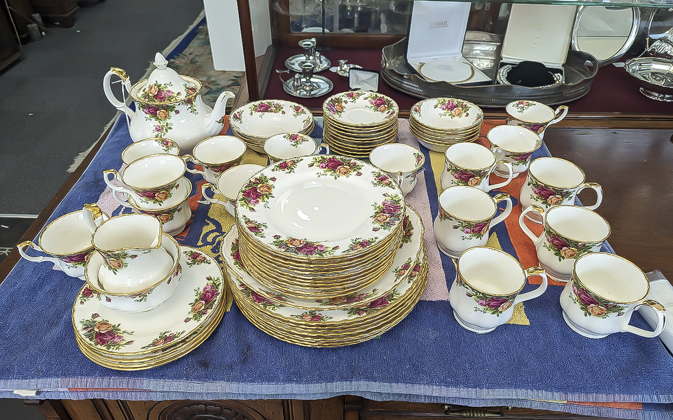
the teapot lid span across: 10 cm.
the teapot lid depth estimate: 96 cm.
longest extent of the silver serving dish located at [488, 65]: 46 cm.
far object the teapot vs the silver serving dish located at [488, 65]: The silver serving dish.
